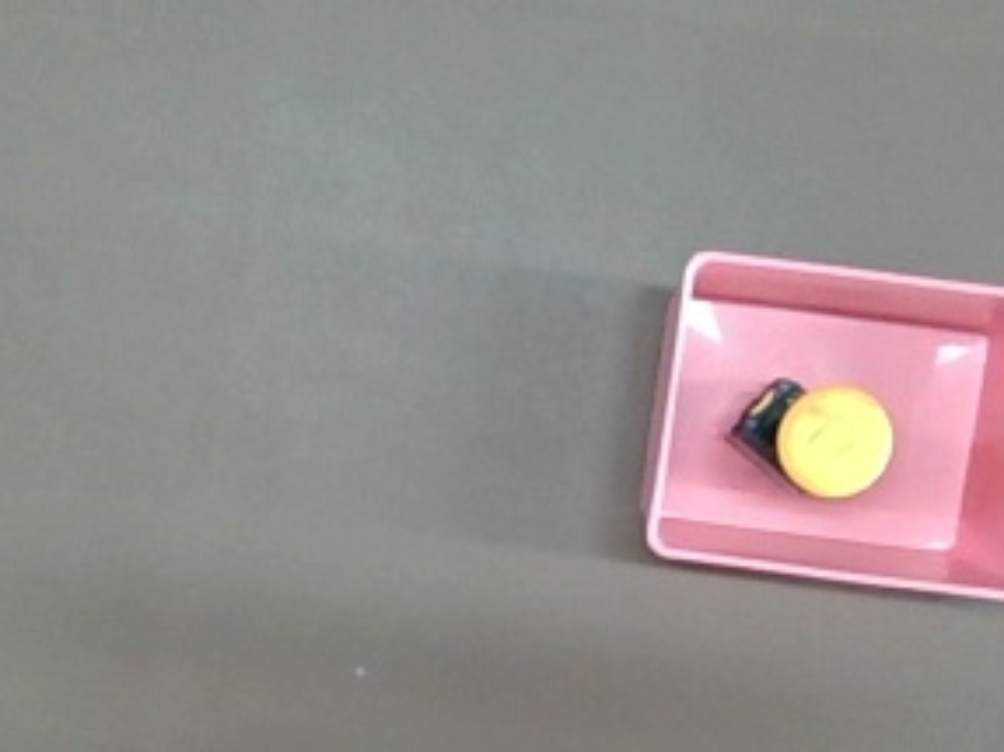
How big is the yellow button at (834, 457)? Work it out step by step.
True span ≈ 3.9 cm
Edges: (834, 386), (834, 498)
Span in pixels = 498 - 386 = 112 px
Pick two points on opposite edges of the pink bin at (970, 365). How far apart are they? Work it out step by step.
True span ≈ 11.4 cm
Edges: (847, 582), (886, 273)
Span in pixels = √((886 - 847)² + (582 - 273)²) = 311 px
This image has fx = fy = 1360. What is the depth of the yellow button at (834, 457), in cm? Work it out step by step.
Depth = focal length · true span / span in pixels = 1360 · 3.9 / 112 = 47.4 cm
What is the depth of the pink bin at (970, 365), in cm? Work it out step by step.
Depth = focal length · true span / span in pixels = 1360 · 11.4 / 311 = 49.9 cm
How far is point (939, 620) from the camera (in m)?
0.55
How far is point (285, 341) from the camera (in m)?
0.55
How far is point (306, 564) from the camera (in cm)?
56.0
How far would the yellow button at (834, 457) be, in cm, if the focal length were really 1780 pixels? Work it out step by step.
Depth = focal length · true span / span in pixels = 1780 · 3.9 / 112 = 62.0 cm
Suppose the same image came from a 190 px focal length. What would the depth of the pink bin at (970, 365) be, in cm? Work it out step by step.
Depth = focal length · true span / span in pixels = 190 · 11.4 / 311 = 7.0 cm
